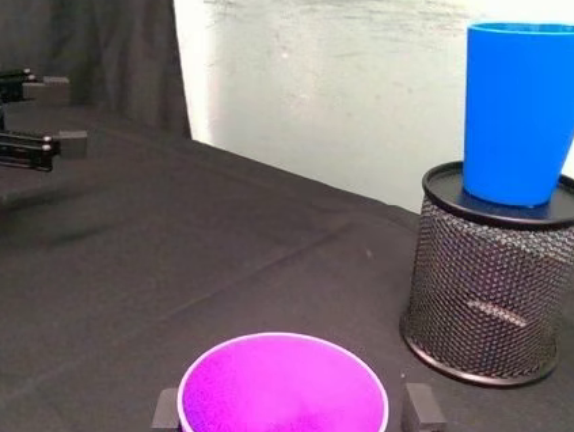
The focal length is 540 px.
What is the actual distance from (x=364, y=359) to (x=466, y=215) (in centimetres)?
10.3

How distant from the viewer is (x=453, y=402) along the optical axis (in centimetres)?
27.6

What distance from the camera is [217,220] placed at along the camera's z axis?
18.53 inches

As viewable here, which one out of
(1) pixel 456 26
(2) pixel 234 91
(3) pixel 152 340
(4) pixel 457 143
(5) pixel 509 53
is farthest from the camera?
(2) pixel 234 91

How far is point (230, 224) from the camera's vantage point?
462 millimetres

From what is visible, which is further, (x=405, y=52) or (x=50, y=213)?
(x=405, y=52)

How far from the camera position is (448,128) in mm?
765

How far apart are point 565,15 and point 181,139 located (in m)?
0.479

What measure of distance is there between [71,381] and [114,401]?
3.1 centimetres

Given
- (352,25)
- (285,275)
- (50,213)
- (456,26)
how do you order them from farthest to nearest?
(352,25) → (456,26) → (50,213) → (285,275)

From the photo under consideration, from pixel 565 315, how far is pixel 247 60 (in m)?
0.776

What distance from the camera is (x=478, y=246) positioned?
0.852 ft

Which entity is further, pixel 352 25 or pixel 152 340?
pixel 352 25

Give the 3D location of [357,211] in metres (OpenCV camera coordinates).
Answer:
(0.063, -0.004, 0.489)

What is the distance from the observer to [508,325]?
0.272 m

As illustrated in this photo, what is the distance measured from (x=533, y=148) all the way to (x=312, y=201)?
0.274m

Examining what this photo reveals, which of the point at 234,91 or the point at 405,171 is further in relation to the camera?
the point at 234,91

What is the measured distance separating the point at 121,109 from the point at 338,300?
0.780 meters

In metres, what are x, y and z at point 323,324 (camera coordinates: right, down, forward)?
(0.023, 0.067, 0.334)

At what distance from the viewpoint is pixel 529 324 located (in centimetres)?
27.3

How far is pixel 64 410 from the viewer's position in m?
0.260

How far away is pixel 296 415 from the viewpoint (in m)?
0.167

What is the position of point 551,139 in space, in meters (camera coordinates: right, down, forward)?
(0.121, -0.035, 0.251)
